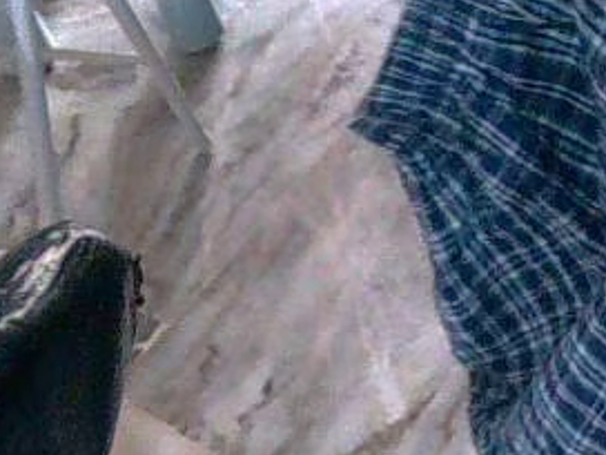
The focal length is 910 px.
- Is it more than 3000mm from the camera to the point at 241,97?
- No.
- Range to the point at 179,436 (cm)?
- That's 90.5cm.
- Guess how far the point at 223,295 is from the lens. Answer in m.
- The camera is 1.007m from the point at 223,295.
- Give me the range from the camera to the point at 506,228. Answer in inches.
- 16.1in.
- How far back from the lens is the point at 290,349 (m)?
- Looks like 0.944m.
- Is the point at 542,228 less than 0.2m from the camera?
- No.
